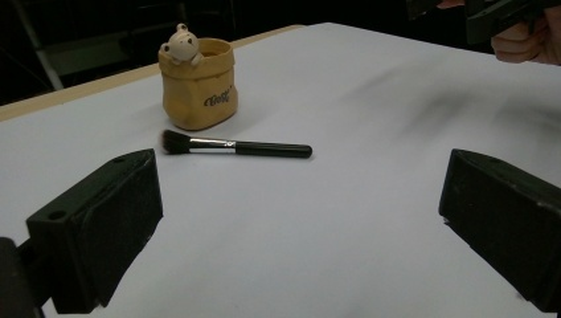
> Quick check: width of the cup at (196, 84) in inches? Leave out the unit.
2.8
